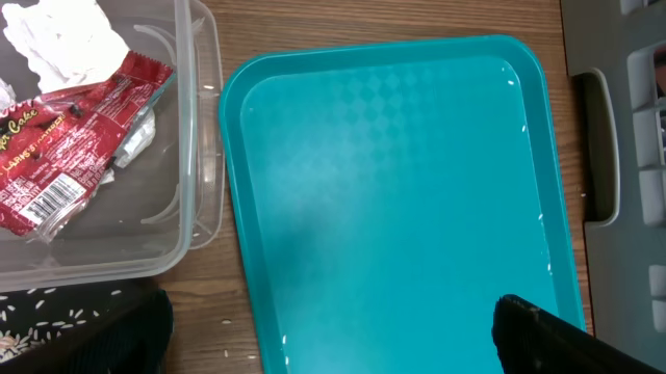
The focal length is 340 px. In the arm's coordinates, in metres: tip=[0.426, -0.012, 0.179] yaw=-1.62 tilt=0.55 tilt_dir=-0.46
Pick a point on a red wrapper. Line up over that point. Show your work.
Red wrapper: at (66, 128)
Going straight down, the gripper lands at: (277, 239)
Offset right in the image: about -0.132 m
Offset up in the image: about 0.073 m
Image right, in the arm's axes = (cos(yaw), sin(yaw)) = (cos(-1.62), sin(-1.62)) = (-0.049, -0.999)
Image up, in the arm's axes = (-sin(yaw), cos(yaw)) = (0.999, -0.049)
Move = offset right * image right + offset up * image up = -0.132 * (-0.049, -0.999) + 0.073 * (0.999, -0.049) = (0.079, 0.128) m
Goal = tip + move = (0.426, -0.012) + (0.079, 0.128) = (0.505, 0.116) m
Length of the move = sqrt(0.079^2 + 0.128^2) = 0.150 m
Lined up to begin with (within 0.02 m)? 0.150 >= 0.02, so no
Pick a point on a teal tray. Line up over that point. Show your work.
Teal tray: at (401, 211)
Going straight down, the gripper lands at: (277, 239)
Offset right in the image: about 0.106 m
Offset up in the image: about 0.023 m
Image right, in the arm's axes = (cos(yaw), sin(yaw)) = (cos(-1.62), sin(-1.62)) = (-0.049, -0.999)
Image up, in the arm's axes = (-sin(yaw), cos(yaw)) = (0.999, -0.049)
Move = offset right * image right + offset up * image up = 0.106 * (-0.049, -0.999) + 0.023 * (0.999, -0.049) = (0.018, -0.107) m
Goal = tip + move = (0.426, -0.012) + (0.018, -0.107) = (0.444, -0.119) m
Length of the move = sqrt(0.018^2 + (-0.107)^2) = 0.109 m
Lined up to begin with (within 0.02 m)? 0.109 >= 0.02, so no
